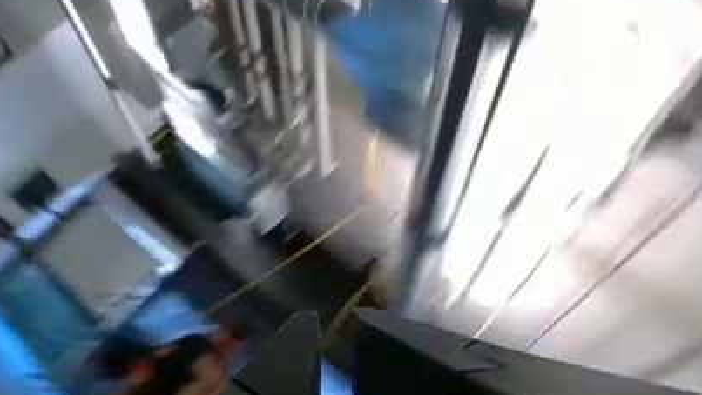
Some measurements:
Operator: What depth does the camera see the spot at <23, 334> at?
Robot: 4.23 m
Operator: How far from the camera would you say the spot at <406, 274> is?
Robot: 2.84 m
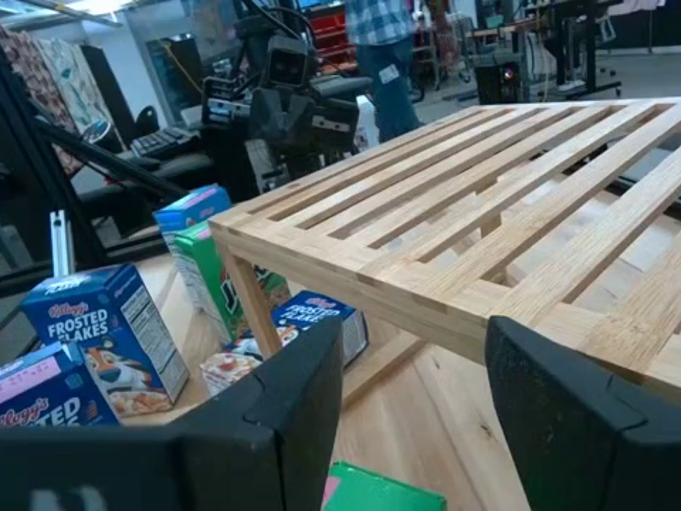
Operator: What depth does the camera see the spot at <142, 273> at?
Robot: 0.60 m
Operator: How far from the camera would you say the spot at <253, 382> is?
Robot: 0.07 m
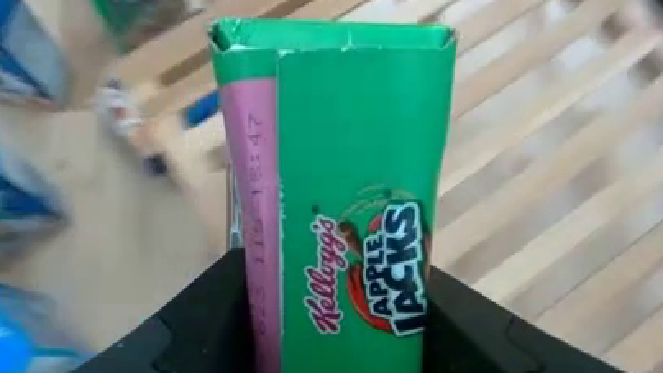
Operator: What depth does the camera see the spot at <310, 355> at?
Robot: 0.07 m
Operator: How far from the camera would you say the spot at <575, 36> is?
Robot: 0.29 m
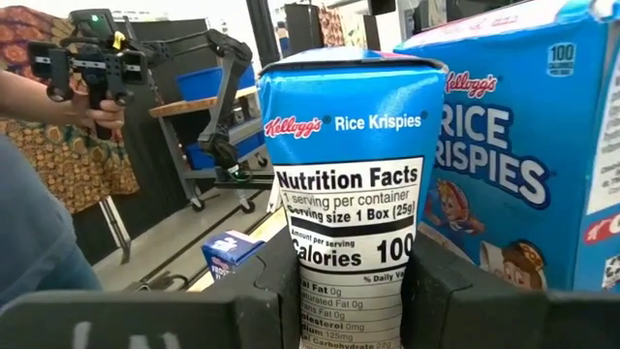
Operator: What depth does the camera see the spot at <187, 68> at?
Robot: 2.63 m
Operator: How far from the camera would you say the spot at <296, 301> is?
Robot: 0.08 m
